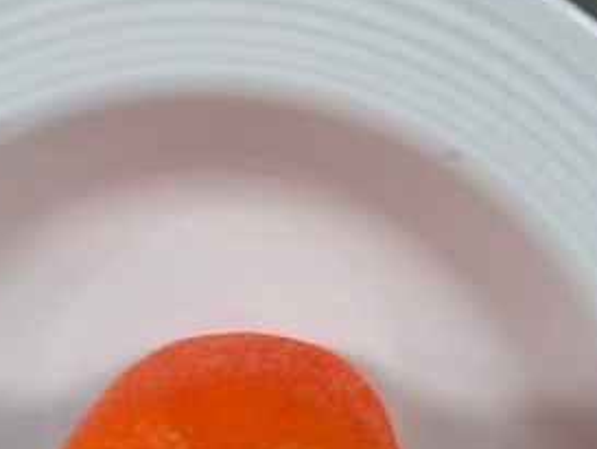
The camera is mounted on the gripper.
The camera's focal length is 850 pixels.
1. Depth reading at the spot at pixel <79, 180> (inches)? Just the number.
6
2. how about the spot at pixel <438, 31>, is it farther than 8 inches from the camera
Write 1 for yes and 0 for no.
0
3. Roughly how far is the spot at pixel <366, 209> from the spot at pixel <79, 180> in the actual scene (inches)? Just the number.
2
